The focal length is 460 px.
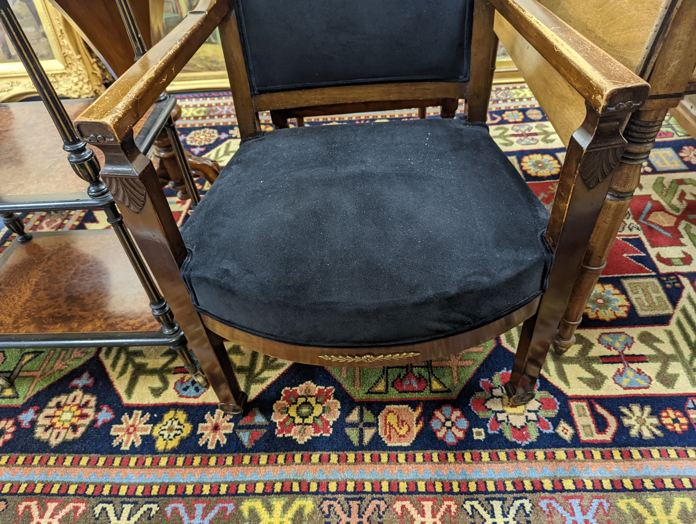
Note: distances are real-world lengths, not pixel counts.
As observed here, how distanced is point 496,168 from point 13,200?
913 millimetres

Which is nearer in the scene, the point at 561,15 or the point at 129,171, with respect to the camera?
the point at 129,171

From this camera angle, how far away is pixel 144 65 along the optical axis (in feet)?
2.25

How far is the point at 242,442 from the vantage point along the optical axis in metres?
0.99

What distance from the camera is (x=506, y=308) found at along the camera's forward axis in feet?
2.28

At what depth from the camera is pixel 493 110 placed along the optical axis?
6.48 ft

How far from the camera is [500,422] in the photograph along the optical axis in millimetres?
979

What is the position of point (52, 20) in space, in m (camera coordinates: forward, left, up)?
(1.94, 1.25, 1.02)

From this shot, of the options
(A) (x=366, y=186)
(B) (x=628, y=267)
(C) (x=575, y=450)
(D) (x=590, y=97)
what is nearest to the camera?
(D) (x=590, y=97)

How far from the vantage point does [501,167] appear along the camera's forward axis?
32.4 inches

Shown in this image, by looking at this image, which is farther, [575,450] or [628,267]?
[628,267]

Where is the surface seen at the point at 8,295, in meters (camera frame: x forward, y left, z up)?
(1.15, 0.85, -0.08)

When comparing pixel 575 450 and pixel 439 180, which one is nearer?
pixel 439 180

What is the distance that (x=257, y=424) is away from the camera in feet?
3.33

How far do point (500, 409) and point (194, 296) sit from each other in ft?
2.27

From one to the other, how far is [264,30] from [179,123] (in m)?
1.29

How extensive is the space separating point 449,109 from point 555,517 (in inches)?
38.0

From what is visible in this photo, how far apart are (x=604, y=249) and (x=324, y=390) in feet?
2.16

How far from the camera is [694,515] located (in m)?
0.82

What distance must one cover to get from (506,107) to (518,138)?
0.27m

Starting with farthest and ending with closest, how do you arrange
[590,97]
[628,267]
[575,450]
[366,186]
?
[628,267]
[575,450]
[366,186]
[590,97]

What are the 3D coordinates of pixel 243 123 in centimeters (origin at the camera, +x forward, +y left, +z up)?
(101, 23, 30)

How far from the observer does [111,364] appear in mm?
1168
